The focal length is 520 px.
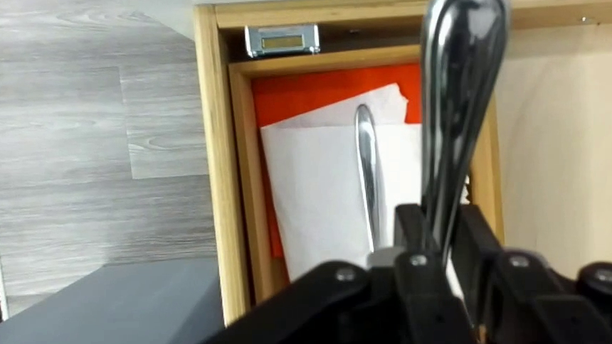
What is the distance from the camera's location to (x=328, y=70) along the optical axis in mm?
343

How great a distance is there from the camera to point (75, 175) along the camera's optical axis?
43.91 inches

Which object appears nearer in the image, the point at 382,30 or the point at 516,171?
the point at 382,30

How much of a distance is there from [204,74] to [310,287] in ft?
0.664

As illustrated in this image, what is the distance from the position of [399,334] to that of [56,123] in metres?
1.130

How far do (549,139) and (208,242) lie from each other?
2.798 feet

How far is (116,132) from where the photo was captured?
1.102 m

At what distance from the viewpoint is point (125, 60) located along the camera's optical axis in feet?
3.562

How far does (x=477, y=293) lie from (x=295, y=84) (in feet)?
0.784

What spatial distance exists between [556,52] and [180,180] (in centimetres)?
86.7

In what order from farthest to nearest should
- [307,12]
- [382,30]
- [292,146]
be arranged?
[292,146]
[382,30]
[307,12]

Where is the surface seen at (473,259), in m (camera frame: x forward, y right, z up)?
(0.141, 0.047, -0.024)

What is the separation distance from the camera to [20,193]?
1.124 meters

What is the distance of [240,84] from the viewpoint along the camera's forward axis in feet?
1.020

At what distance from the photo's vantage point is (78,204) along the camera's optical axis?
3.678 feet

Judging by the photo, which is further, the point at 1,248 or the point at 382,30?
the point at 1,248

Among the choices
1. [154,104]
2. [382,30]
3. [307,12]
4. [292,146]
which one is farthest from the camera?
[154,104]

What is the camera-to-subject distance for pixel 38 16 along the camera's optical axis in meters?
1.084

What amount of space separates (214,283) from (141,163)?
345mm

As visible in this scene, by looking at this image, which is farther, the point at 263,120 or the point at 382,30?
the point at 263,120

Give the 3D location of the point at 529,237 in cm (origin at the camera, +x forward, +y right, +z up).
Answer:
(37.3, 16.5, -4.9)

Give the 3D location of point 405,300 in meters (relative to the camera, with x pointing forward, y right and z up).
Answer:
(0.103, 0.020, -0.026)

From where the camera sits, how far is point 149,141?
1099 mm
